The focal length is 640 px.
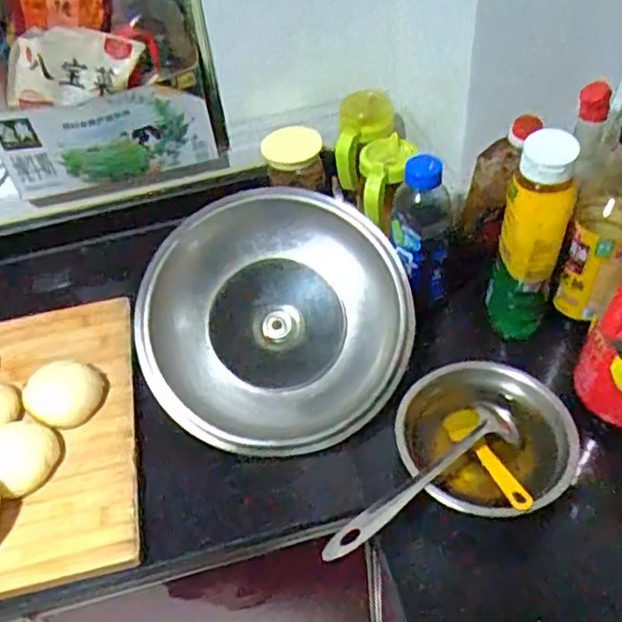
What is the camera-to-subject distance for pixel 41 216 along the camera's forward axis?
885 millimetres

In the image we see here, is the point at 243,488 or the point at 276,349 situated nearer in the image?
the point at 243,488

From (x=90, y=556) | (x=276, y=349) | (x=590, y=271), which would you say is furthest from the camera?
(x=276, y=349)

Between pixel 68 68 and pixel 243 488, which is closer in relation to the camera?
pixel 243 488

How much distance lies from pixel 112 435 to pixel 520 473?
1.384 feet

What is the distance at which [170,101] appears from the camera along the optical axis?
790 millimetres

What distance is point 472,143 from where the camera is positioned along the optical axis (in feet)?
2.46

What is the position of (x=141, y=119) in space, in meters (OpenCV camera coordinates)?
(-0.211, -0.237, 0.800)

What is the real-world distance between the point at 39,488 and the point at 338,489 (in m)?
0.30

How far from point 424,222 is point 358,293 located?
0.356ft

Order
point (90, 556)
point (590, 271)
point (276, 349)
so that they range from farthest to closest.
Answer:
point (276, 349)
point (590, 271)
point (90, 556)

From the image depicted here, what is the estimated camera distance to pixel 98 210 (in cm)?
90.5

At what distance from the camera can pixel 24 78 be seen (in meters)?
0.72

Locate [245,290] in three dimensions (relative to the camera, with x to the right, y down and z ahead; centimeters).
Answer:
(-7.7, -2.4, 75.4)

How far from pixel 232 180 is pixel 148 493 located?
46.8 centimetres

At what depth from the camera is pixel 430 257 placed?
0.73 metres

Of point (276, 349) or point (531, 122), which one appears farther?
point (276, 349)

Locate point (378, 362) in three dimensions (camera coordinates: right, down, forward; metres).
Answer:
(0.073, 0.056, 0.699)

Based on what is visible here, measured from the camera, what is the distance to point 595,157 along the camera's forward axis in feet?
2.28

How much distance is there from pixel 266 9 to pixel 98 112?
0.26 metres

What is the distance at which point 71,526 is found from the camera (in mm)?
626

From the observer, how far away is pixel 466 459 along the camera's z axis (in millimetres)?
630
